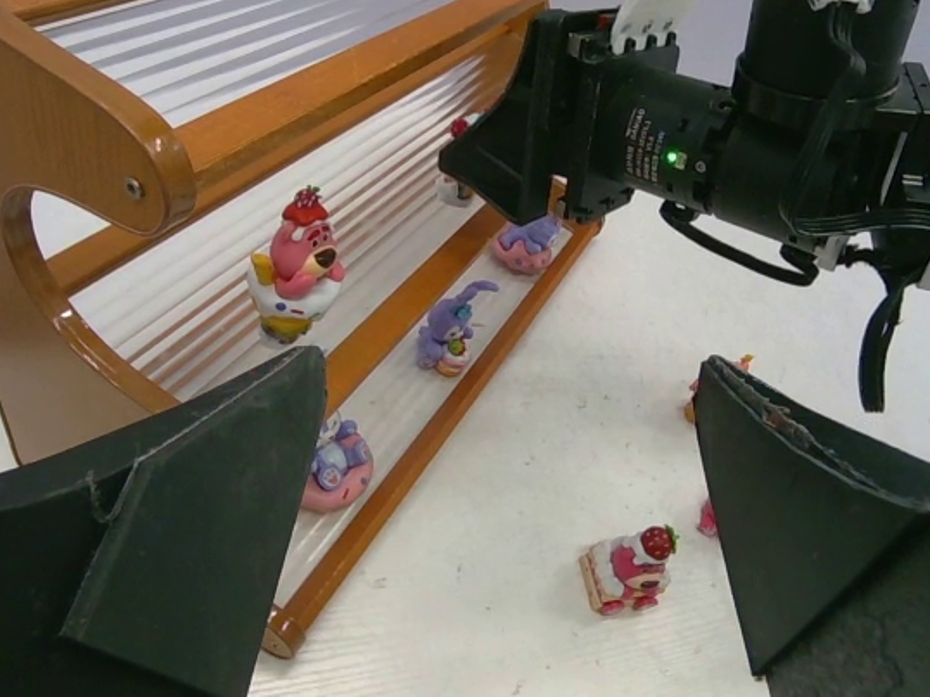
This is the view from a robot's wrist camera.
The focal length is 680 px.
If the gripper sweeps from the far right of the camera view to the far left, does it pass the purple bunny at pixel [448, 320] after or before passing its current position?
after
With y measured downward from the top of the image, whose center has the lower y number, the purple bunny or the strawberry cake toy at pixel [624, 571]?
the purple bunny
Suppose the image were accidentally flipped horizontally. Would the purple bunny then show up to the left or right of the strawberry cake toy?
right
